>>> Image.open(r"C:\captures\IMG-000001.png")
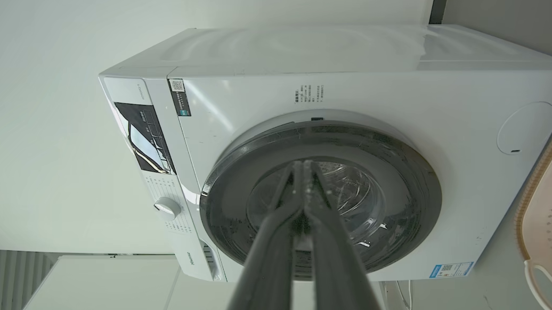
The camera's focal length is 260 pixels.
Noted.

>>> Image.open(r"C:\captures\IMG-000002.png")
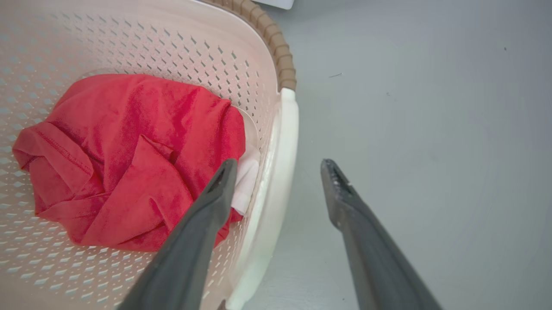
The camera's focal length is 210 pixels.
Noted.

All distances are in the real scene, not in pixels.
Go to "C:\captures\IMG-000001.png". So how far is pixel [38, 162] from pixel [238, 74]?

Somewhere around 60.4 in.

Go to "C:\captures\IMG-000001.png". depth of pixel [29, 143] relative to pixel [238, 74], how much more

Roughly 36.4 in farther from the camera.

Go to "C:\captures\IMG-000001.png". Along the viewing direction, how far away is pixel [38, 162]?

That's 56.0 in.

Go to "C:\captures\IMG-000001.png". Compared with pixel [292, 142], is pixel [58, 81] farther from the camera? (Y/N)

Y

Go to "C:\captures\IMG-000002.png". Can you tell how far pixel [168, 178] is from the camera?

Somewhere near 8.0 in.

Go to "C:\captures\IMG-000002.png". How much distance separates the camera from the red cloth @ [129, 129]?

Around 8.3 in.

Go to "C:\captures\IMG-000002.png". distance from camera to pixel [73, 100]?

It's about 7.9 in away.

